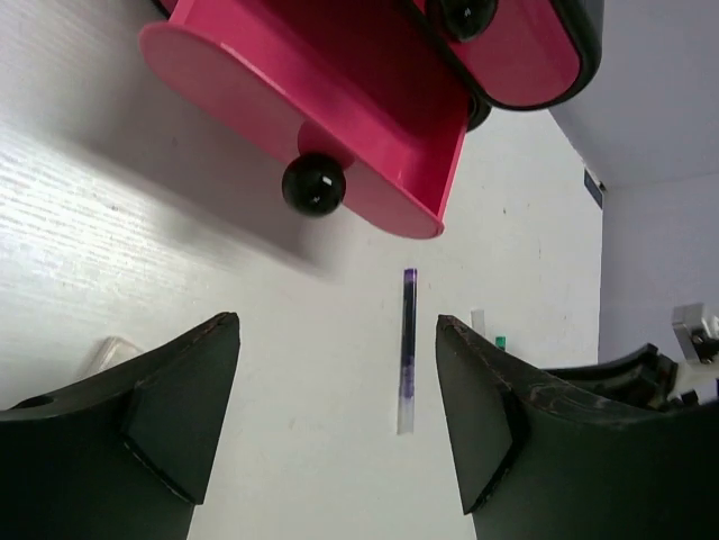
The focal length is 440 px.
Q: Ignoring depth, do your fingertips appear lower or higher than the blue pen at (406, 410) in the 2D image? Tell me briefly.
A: In the 2D image, the fingertips appear higher than the blue pen at (406, 410).
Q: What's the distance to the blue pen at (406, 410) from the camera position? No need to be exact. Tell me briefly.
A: The depth is 15 in.
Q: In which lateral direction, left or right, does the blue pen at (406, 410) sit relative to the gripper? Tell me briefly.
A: I'd say right.
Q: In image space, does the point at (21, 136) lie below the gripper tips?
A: No.
